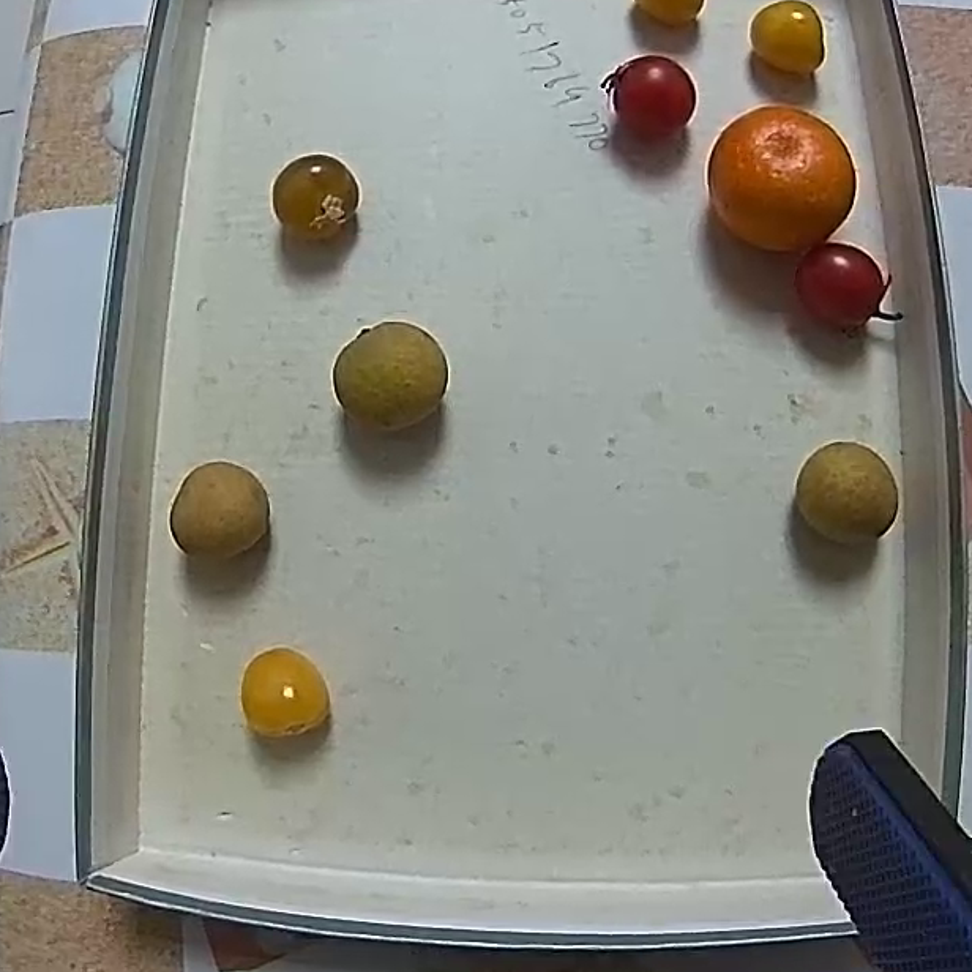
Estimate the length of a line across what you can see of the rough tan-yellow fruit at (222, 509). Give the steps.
Physical size ~ 2.5 cm
Endpoints: (171, 509), (269, 509)
Apparent size = 269 - 171 = 98 px
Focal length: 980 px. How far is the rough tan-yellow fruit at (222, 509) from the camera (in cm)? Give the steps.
Distance = focal length * physical size / apparent size = 980 * 2.5 / 98 = 25.0 cm
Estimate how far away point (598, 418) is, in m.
0.25
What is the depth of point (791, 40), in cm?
24.4
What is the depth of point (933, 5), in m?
0.26
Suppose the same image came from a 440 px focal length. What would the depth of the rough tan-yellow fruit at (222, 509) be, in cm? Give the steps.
Distance = focal length * physical size / apparent size = 440 * 2.5 / 98 = 11.2 cm
